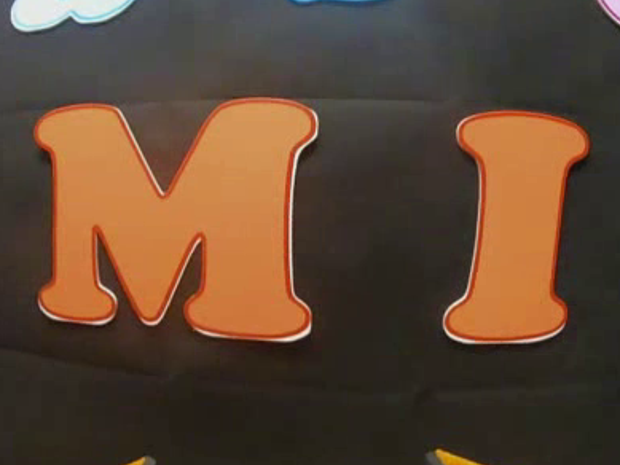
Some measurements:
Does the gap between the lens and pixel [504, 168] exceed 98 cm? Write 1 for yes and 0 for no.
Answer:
0
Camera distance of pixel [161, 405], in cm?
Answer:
64.3 cm.
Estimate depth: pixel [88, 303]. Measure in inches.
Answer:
24.8 in.
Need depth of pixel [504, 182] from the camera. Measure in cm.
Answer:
56.6 cm.
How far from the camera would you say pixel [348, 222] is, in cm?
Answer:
58.9 cm.
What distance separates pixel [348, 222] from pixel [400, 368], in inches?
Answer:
8.4 in.
